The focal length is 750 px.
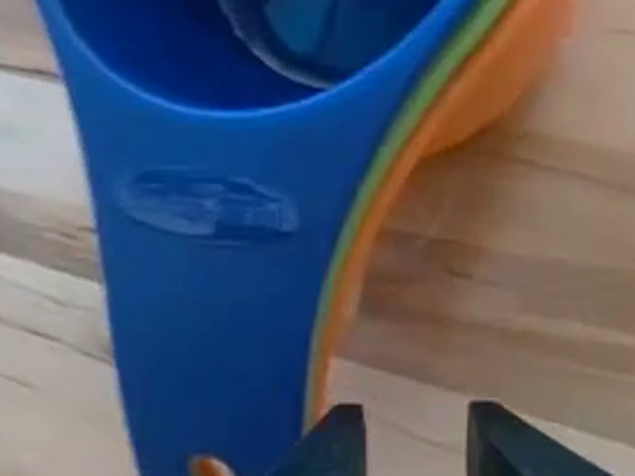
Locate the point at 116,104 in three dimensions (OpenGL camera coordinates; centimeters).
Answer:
(-2.8, 1.8, -10.7)

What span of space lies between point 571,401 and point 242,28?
0.324ft

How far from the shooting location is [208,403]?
0.372ft

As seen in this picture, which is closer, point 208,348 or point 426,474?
point 208,348

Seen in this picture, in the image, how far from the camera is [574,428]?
0.467ft

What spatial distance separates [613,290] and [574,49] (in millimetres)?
46

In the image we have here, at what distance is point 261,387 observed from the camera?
109 millimetres

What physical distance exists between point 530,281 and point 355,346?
0.129ft

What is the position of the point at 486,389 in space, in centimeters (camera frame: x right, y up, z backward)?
(3.5, -3.1, -14.9)

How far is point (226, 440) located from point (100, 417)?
3.24 inches

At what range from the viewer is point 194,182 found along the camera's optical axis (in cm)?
10.4

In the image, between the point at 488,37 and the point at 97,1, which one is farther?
the point at 97,1

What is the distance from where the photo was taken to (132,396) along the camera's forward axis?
0.12 meters

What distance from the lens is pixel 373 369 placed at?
0.16 metres

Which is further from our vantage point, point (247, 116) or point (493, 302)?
point (493, 302)

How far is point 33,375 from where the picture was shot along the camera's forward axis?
19.3 cm

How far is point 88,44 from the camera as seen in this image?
110mm

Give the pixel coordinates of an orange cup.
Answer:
[525,49]
